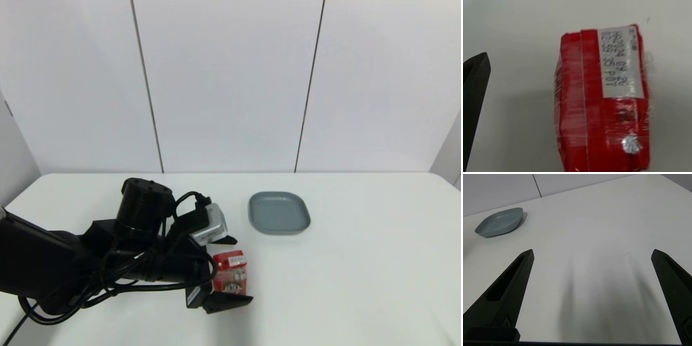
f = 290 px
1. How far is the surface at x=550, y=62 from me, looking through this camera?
That's 7.5 inches.
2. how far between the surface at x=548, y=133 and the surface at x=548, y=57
roughly 1.9 inches
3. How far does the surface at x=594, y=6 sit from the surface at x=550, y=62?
Around 2.0 inches, point to point.
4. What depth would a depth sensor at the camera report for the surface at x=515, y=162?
Roughly 6.7 inches from the viewpoint.
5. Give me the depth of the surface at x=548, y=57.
Looks like 7.5 inches.
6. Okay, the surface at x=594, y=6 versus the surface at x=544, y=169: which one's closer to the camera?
The surface at x=544, y=169 is closer to the camera.
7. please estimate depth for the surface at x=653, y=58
7.2 inches, roughly.
